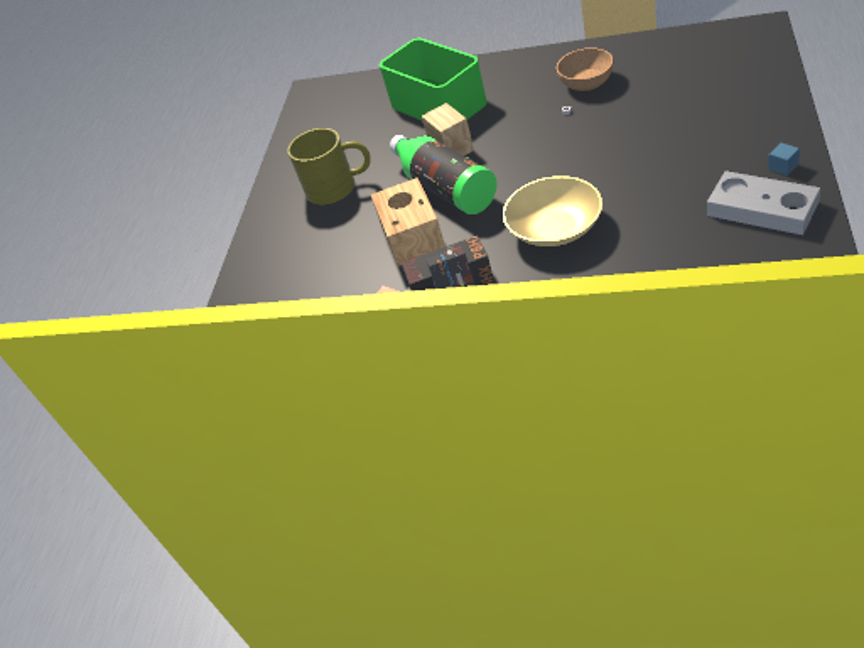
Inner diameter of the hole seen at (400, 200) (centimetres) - 3.5 centimeters
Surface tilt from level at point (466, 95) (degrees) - 90 degrees
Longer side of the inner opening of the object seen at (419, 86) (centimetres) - 14.4 centimeters
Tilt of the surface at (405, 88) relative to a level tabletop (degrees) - 90 degrees
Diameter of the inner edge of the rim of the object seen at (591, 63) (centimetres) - 8.3 centimeters
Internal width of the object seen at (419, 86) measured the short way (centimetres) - 8.5 centimeters
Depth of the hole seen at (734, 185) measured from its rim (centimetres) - 0.8 centimeters
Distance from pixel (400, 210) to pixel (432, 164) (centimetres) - 9.3 centimeters
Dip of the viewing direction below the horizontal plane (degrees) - 45 degrees
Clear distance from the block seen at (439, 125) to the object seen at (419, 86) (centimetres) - 1.5 centimeters
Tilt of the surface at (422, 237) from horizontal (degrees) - 90 degrees
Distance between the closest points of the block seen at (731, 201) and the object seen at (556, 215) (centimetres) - 13.1 centimeters
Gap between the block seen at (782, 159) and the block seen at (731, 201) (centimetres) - 3.8 centimeters
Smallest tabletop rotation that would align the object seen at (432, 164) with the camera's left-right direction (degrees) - 52 degrees
